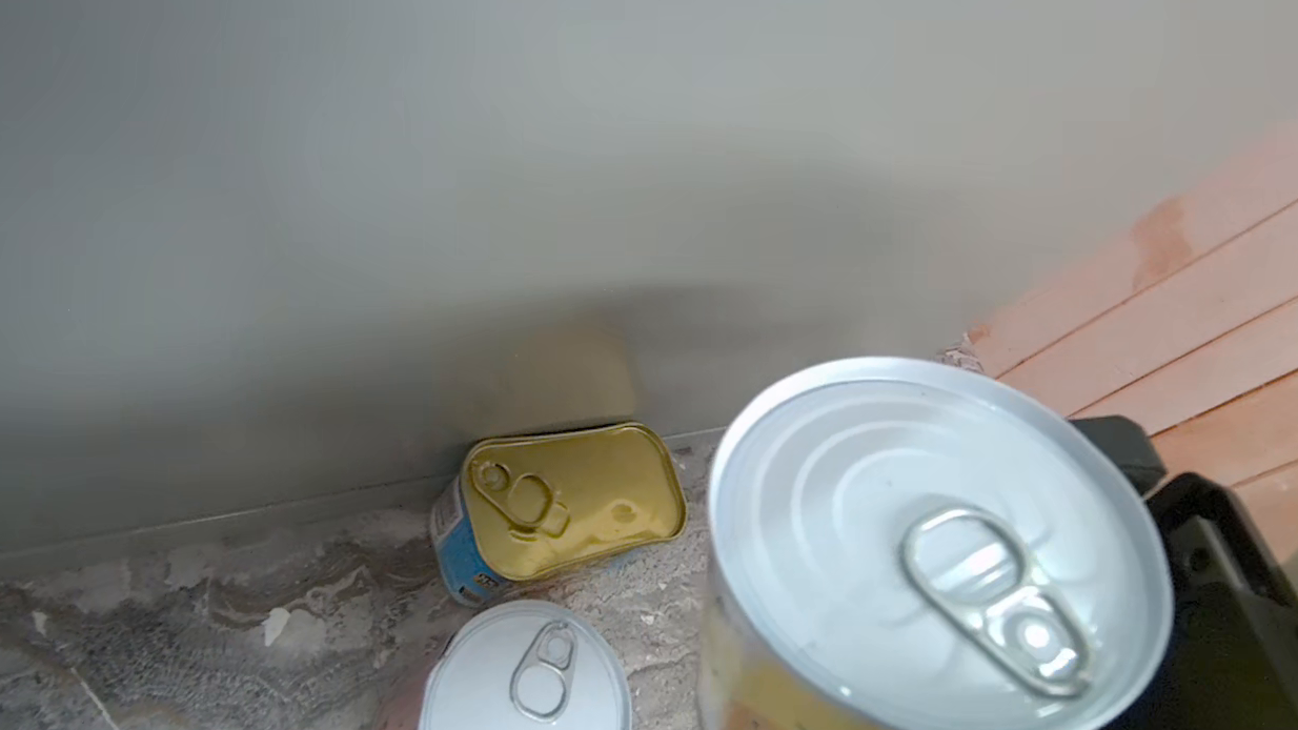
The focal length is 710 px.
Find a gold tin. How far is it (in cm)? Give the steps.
Location: (564, 500)
Edge pixels: (430, 539), (670, 458)
Span in pixels = sqrt((670 - 430)**2 + (539 - 458)**2) = 253 px
True span ~ 10.7 cm
Distance = focal length * true span / span in pixels = 710 * 10.7 / 253 = 30.0 cm
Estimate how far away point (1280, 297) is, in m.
0.604
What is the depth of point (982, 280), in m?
0.360
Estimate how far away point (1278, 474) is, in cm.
61.6
